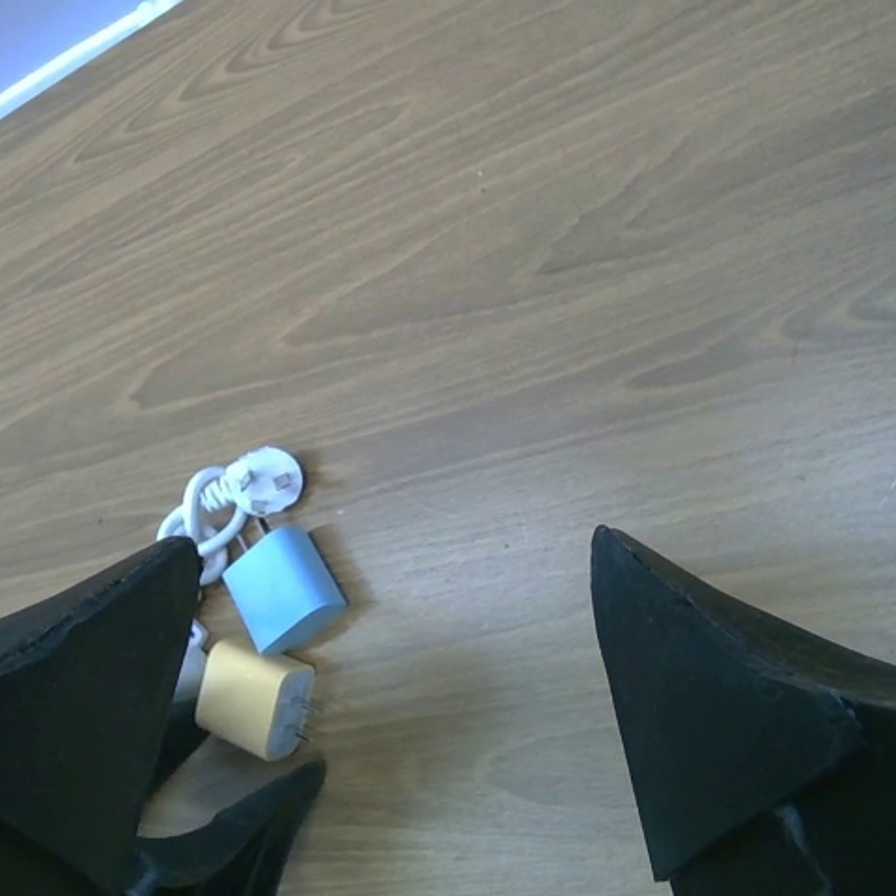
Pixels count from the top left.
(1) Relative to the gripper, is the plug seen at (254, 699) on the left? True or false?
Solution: true
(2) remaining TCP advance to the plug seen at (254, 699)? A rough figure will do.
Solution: about 4 cm
